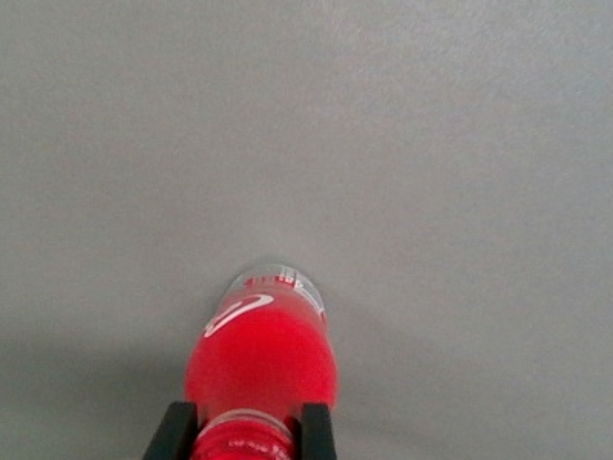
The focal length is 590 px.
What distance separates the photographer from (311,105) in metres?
0.30

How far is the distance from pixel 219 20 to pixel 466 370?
22.1 centimetres

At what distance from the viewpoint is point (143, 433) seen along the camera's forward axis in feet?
1.02

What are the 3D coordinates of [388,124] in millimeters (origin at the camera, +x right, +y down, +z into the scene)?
(41, -53, 301)

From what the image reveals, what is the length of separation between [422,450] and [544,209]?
0.14m

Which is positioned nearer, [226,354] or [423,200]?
[226,354]

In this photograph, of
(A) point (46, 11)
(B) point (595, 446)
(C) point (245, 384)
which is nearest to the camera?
(C) point (245, 384)

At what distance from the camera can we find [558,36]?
0.30 meters

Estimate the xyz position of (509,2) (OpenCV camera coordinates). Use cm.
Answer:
(10.0, -11.3, 29.7)

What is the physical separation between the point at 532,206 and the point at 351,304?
0.346 ft

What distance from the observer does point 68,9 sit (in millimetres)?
289

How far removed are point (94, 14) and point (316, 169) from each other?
5.34 inches

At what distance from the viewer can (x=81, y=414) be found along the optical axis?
1.018 feet

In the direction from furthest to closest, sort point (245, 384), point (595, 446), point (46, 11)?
point (595, 446)
point (46, 11)
point (245, 384)

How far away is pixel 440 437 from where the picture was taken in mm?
319

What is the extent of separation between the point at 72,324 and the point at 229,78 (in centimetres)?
15.2

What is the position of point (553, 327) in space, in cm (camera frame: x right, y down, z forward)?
(12.9, 5.1, 31.5)

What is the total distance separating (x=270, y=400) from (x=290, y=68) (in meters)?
0.19

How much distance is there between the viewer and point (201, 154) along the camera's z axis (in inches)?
11.77

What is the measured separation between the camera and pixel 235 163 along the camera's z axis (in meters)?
0.30

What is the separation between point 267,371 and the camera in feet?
0.53

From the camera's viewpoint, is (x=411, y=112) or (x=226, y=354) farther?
(x=411, y=112)

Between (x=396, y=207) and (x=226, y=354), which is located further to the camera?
(x=396, y=207)
